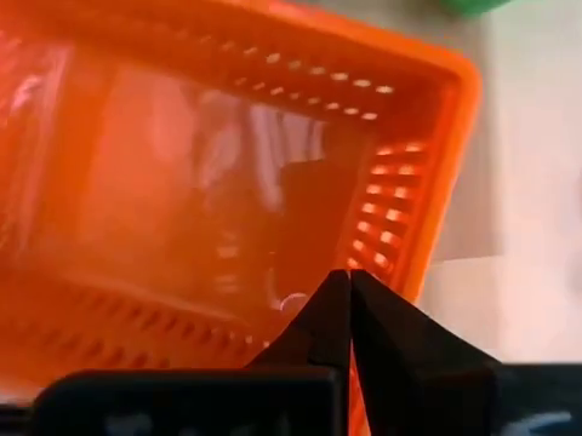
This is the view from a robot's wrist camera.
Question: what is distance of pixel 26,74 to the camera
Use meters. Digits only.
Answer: 0.170

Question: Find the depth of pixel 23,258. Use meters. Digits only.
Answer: 0.178

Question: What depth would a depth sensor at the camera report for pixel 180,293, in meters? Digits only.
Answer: 0.174

